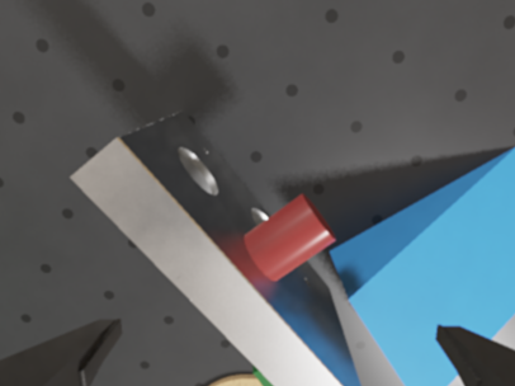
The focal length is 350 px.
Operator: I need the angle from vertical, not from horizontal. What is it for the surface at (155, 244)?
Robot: about 90°
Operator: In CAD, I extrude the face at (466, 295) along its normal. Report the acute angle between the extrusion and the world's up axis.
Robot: about 22°
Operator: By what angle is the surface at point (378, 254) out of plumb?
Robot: about 0°
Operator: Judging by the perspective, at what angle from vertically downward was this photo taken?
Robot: about 18°
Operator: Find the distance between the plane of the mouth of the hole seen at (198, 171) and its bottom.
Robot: about 0.4cm
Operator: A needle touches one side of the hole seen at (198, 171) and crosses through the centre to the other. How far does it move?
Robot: about 2.6cm
